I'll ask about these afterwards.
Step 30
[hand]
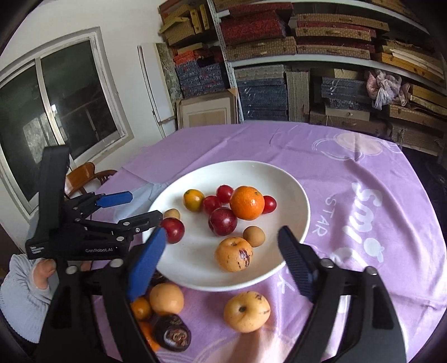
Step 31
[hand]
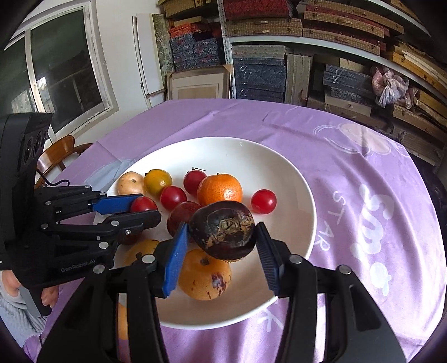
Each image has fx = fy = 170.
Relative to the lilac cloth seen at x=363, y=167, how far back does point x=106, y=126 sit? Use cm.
86.1 centimeters
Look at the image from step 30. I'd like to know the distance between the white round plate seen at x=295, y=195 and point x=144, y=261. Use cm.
23.0 centimeters
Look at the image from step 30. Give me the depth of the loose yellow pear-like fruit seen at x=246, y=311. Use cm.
12.9 centimeters
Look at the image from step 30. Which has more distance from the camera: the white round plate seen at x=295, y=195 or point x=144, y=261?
The white round plate seen at x=295, y=195
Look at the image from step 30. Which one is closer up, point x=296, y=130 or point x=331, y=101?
Point x=296, y=130
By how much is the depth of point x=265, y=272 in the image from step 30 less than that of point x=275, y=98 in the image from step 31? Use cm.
96.1 centimeters
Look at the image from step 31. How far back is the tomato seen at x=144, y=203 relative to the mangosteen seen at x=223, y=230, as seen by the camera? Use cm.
4.8 centimeters
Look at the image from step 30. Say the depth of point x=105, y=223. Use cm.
13.9 centimeters
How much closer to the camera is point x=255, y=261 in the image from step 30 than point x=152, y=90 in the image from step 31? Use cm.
112.5 centimeters
